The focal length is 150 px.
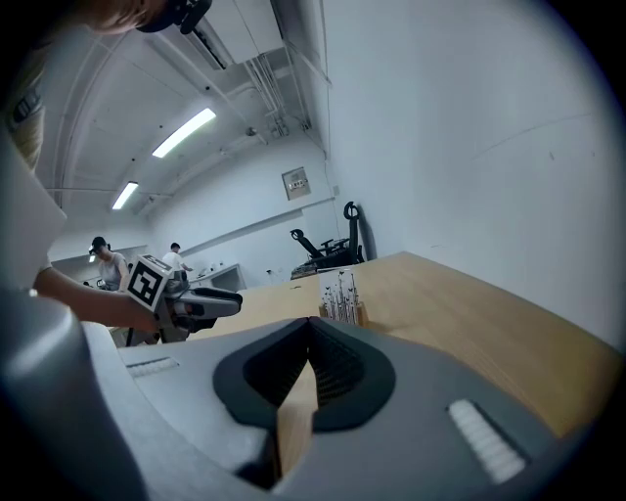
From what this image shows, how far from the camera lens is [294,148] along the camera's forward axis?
2515mm

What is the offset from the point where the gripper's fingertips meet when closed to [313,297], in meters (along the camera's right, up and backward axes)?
(0.021, -0.134, -0.410)

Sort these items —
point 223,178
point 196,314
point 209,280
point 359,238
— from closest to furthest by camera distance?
point 196,314, point 359,238, point 209,280, point 223,178

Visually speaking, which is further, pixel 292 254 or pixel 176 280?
pixel 292 254

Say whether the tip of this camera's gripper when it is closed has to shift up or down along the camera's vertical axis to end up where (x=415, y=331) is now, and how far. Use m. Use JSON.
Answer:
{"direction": "down", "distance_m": 0.102}

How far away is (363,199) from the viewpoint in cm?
120.2

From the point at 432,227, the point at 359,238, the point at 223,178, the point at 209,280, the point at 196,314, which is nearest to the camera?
the point at 196,314

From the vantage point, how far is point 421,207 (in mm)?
469

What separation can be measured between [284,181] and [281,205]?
470 millimetres

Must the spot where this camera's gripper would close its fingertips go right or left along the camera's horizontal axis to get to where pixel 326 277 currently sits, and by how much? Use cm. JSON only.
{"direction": "right", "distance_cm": 4.4}

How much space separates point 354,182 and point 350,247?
0.616 meters

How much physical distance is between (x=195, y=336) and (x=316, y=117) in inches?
112.52

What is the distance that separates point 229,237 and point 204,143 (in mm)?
2010

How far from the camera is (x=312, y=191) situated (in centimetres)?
262.0

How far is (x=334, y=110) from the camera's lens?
1.016 metres

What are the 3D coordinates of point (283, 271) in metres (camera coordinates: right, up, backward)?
(-0.552, -0.535, -3.047)

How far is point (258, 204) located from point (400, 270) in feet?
9.227

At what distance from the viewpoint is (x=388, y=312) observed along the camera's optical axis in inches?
11.76

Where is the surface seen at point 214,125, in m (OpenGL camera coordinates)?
(-1.612, 2.047, -1.846)

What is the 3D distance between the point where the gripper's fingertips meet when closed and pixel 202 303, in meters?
0.178

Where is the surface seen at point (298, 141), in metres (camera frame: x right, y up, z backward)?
(-0.204, 1.995, -2.483)

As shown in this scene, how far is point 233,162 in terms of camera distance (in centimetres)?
268.9

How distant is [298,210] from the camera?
2.787m

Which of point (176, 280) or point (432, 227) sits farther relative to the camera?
point (432, 227)

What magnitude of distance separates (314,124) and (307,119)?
15.5cm

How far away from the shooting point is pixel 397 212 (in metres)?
0.674
